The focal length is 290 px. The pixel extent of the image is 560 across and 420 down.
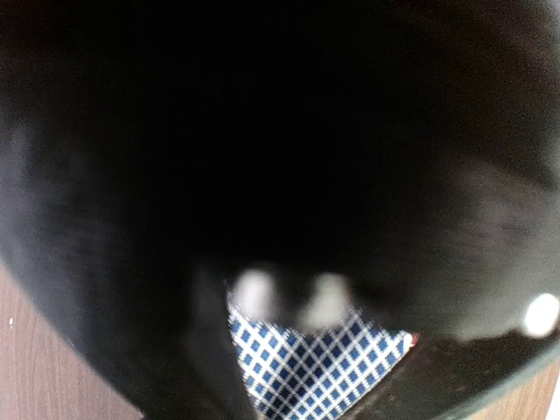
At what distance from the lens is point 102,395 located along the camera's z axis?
7.27 inches

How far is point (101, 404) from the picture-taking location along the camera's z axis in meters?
0.18

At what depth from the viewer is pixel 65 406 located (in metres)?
0.18

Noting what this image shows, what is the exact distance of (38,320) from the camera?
0.664 ft

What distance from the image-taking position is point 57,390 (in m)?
0.19
